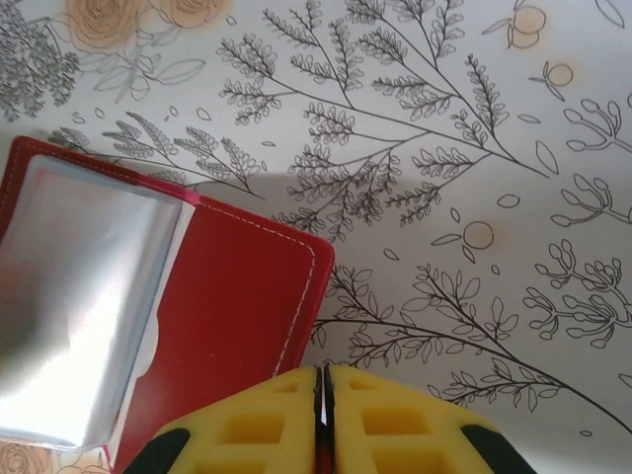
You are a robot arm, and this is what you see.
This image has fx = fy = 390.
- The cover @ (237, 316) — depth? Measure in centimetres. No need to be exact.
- 13 centimetres, roughly.
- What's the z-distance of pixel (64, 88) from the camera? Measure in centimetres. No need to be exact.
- Close to 16 centimetres.
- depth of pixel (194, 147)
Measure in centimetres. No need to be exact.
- I'd estimate 15 centimetres.
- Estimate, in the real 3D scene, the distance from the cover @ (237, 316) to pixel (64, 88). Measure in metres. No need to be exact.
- The distance is about 0.12 metres.
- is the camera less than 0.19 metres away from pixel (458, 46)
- yes
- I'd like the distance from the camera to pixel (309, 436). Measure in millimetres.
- I'd estimate 62 millimetres.
